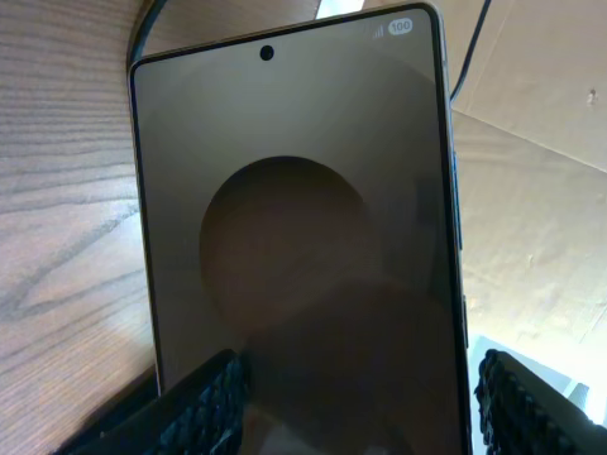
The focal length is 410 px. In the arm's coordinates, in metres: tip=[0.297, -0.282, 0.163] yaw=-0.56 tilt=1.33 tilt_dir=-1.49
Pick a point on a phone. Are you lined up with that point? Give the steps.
Phone: at (294, 134)
Where the gripper would land if it went straight down: (362, 373)
Offset right in the image ≈ 0.040 m (as if seen from straight overhead; perspective puts the point's pixel left of the landing spot)
Offset up in the image ≈ 0.021 m
Image right, in the arm's axes = (cos(yaw), sin(yaw)) = (cos(-0.56), sin(-0.56)) = (0.847, -0.531)
Image up, in the arm's axes = (-sin(yaw), cos(yaw)) = (0.531, 0.847)
Move = offset right × image right + offset up × image up = 0.040 × (0.847, -0.531) + 0.021 × (0.531, 0.847) = (0.045, -0.003) m
Target = tip + move = (0.297, -0.282) + (0.045, -0.003) = (0.342, -0.285) m
Length of the move = √(0.045² + (-0.003)²) = 0.045 m
Lined up (within 0.02 m)? 0.045 ≥ 0.02, so no
